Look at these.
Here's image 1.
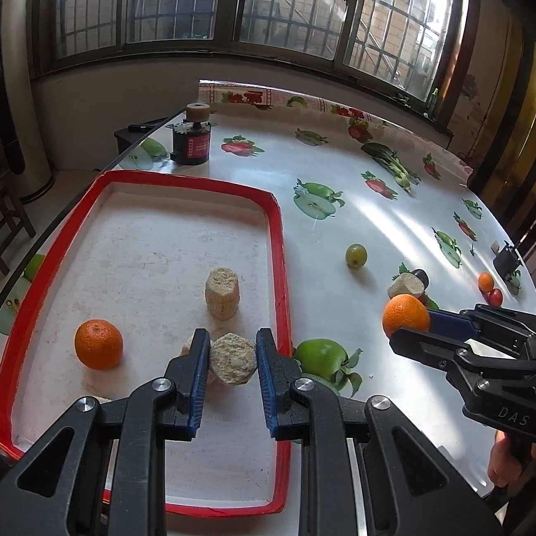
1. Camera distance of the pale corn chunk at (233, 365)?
11 centimeters
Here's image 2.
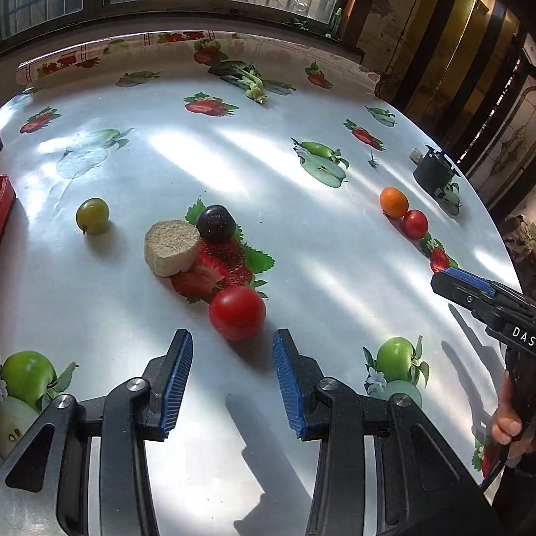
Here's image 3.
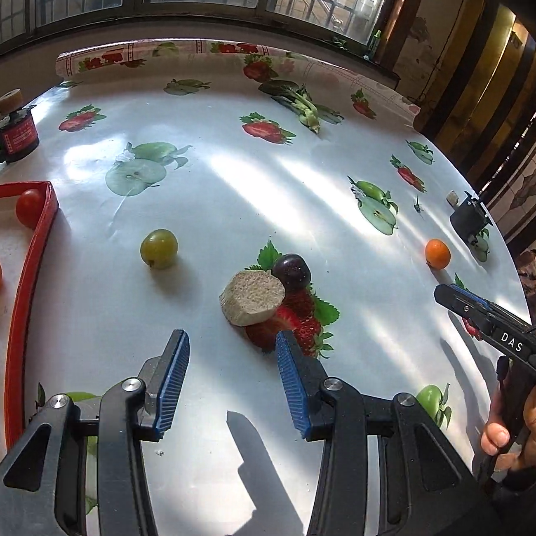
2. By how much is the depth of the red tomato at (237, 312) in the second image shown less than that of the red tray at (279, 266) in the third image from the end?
9 centimeters
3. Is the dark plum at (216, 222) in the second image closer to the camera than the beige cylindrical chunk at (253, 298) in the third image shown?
No
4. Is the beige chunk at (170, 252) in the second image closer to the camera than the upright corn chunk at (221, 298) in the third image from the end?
Yes
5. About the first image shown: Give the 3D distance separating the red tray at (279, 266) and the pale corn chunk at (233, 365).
13 centimeters
